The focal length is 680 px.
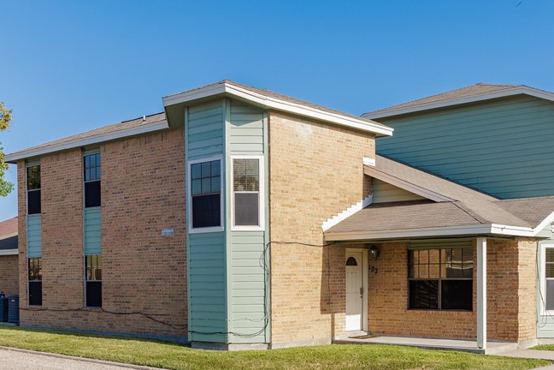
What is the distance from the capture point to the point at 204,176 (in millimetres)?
15888

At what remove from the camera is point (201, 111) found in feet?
52.3

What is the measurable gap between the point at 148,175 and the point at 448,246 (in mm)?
8041

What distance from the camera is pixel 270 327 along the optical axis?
1515cm

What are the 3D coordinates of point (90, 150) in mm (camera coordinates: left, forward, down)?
(5505, 20138, -1008)

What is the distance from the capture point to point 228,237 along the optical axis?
15222 mm

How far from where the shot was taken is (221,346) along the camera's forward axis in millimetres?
15086

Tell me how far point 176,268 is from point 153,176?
2.60 m

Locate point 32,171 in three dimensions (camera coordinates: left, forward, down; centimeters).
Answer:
(795, 2222, -42)

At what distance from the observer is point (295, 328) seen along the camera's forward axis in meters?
15.6

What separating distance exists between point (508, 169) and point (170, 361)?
479 inches

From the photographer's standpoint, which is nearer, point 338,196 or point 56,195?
point 338,196

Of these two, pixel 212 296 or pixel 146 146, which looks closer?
pixel 212 296

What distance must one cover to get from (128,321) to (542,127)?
1299 centimetres

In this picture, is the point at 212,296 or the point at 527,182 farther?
the point at 527,182

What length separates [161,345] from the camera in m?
16.0

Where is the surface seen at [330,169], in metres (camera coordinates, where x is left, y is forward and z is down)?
(-1.33, 16.99, -0.39)

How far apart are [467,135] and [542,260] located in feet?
19.7

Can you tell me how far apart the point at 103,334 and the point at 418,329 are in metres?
8.77

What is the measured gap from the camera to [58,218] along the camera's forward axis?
68.7 ft

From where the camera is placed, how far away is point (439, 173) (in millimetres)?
21788
